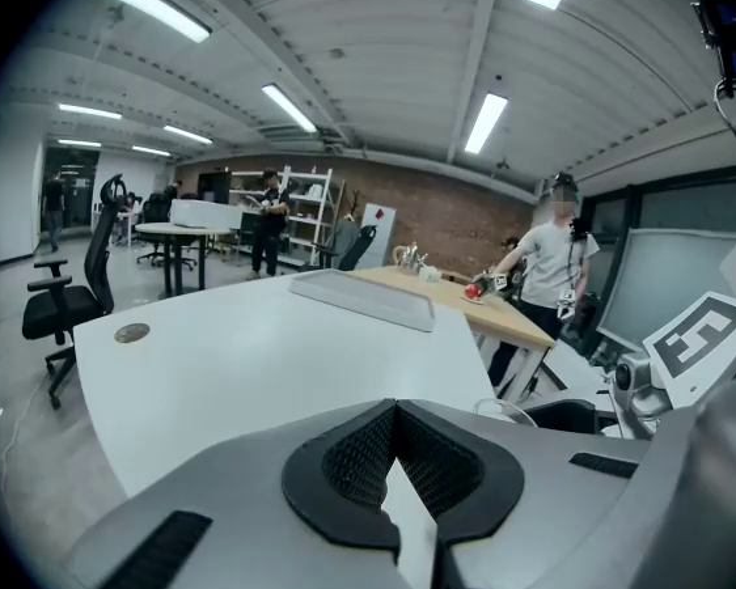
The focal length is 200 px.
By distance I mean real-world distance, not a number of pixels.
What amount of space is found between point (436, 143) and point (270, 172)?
2.64 m

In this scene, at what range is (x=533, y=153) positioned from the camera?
1.92m

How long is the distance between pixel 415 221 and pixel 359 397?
3836 mm

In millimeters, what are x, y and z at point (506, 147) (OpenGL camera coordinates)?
(1958, 2220, -2109)

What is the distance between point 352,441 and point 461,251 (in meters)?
3.97

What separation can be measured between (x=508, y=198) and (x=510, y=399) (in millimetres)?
3859

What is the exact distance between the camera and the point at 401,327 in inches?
16.49

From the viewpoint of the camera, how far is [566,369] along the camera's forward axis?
1.60 m

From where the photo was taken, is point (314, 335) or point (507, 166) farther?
point (507, 166)

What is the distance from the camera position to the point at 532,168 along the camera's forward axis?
7.409 feet

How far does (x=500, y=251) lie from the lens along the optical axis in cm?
328.2

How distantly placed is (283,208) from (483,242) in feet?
11.26

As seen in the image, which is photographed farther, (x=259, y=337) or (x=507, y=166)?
(x=507, y=166)

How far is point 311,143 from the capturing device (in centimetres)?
335.5

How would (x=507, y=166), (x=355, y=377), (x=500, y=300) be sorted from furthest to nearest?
(x=507, y=166)
(x=500, y=300)
(x=355, y=377)

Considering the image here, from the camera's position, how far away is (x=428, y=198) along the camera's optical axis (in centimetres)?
344.4

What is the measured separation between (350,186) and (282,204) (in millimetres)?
1898

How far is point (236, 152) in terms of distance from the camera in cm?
416.5

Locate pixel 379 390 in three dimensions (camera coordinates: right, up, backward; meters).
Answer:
(0.012, -0.120, -0.231)

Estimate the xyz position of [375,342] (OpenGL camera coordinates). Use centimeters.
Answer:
(1.2, -8.5, -34.3)

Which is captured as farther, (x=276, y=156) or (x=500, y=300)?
(x=276, y=156)

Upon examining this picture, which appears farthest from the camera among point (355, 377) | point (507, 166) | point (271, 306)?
point (507, 166)

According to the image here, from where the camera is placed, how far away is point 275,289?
476 mm
